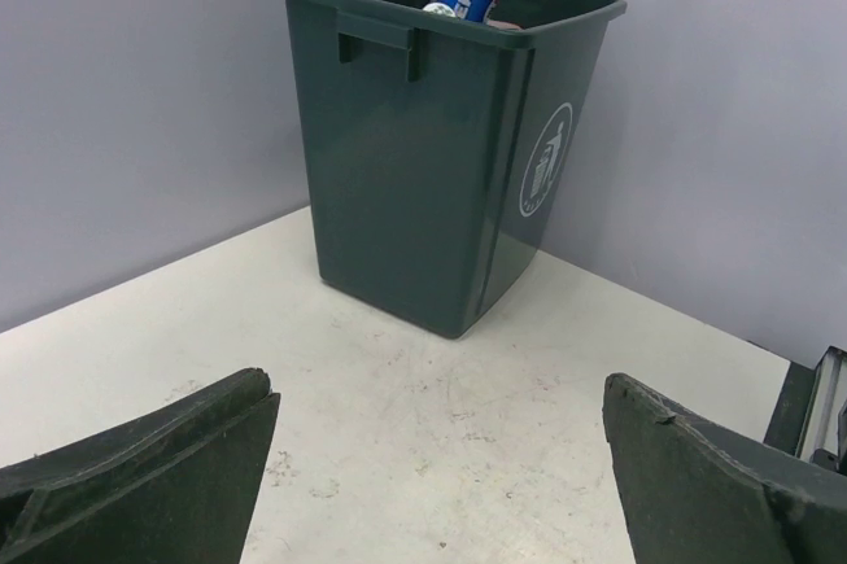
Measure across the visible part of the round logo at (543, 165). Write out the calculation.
Actual size ≈ 13.1 cm
Endpoints: (521, 215), (571, 106)
Size in the image = √((571 − 521)² + (215 − 106)²) = 120 px
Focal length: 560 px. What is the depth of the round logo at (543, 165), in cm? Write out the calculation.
Depth = focal length × actual size ÷ size in the image = 560 × 13.1 ÷ 120 = 61.1 cm
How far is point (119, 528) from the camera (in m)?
0.08
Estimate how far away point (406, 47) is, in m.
0.46
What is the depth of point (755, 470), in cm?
8.2
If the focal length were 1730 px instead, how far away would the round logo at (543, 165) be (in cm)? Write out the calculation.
Depth = focal length × actual size ÷ size in the image = 1730 × 13.1 ÷ 120 = 188.9 cm
